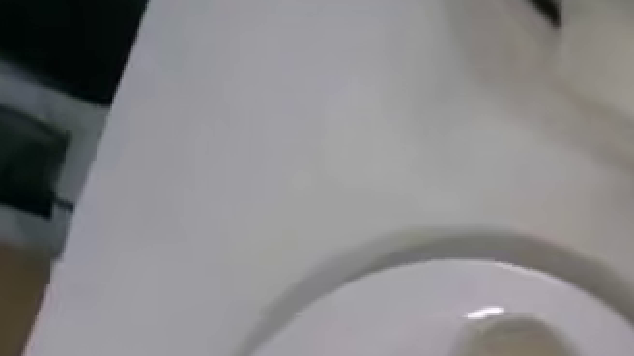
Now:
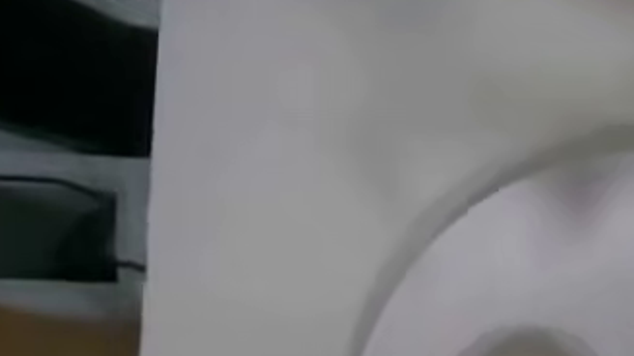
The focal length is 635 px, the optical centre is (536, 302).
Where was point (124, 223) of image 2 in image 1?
[72, 164]
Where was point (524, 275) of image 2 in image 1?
[393, 342]
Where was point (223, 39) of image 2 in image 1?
[182, 69]
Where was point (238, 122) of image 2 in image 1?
[177, 145]
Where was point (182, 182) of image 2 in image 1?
[112, 185]
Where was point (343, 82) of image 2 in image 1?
[280, 134]
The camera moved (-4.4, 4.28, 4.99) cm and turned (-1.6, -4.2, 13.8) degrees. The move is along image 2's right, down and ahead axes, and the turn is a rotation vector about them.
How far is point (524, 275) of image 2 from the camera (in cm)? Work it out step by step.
Same point in image 1: (393, 342)
Lens distortion: small
With the camera's turn undone = (393, 342) rotated by (1.6, 4.2, -13.8) degrees = (452, 351)
Disparity in y = 351 - 275 = 76 px
Pixels from centre = 351 - 302 = 49 px
Depth = (focal length * move down - pixels from centre * move ahead) / disparity = (635 * 4.28 - 49 * 4.99) / 76 = (2717.8 - 244.51) / 76 = 2473.29 / 76 = 32.5 cm
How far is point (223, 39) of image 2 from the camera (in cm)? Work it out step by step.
Same point in image 1: (182, 69)
Lens distortion: small
With the camera's turn undone = (182, 69) rotated by (1.6, 4.2, -13.8) degrees = (192, 142)
Disparity in y = 142 - 39 = 103 px
Pixels from centre = 142 - 302 = -160 px
Depth = (focal length * move down - pixels from centre * move ahead) / disparity = (635 * 4.28 - (-160) * 4.99) / 103 = (2717.8 - (-798.4)) / 103 = 3516.2 / 103 = 34.1 cm
